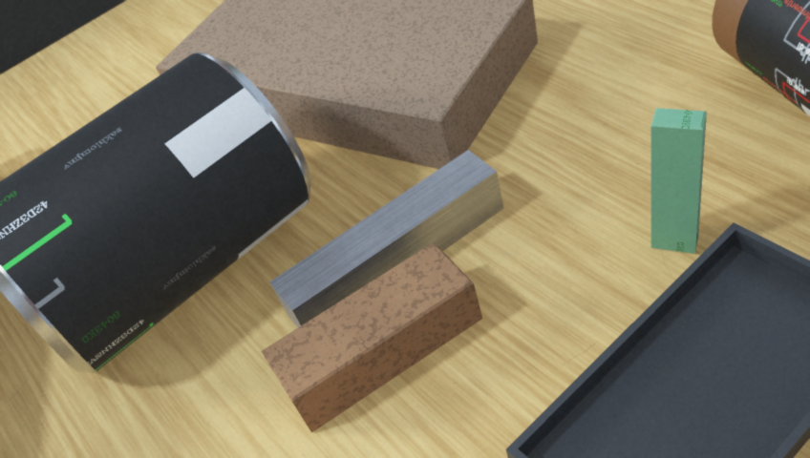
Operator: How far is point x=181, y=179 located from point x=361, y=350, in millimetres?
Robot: 86
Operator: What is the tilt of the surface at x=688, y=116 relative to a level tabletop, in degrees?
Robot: 0
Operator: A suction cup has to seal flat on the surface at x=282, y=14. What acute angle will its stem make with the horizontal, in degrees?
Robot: 90
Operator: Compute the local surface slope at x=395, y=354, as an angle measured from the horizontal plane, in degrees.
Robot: 90
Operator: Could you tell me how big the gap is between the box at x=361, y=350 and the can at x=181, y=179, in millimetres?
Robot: 43
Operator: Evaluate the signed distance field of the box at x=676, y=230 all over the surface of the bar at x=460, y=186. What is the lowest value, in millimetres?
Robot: 58
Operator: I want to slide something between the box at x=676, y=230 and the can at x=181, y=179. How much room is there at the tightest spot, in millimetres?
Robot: 125
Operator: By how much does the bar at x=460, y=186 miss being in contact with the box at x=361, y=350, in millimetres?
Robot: 9
